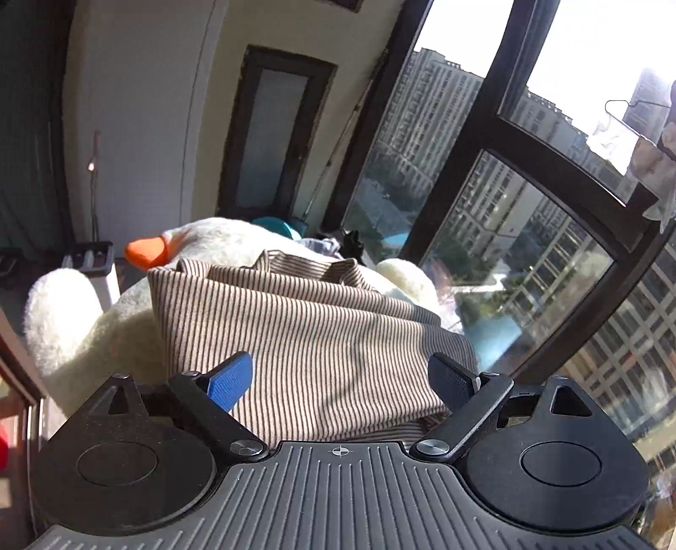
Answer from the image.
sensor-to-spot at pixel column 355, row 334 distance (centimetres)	25.7
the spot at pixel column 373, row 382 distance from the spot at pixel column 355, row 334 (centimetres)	4.2
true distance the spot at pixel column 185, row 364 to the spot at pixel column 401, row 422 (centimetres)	16.8
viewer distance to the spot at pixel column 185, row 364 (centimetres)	18.1
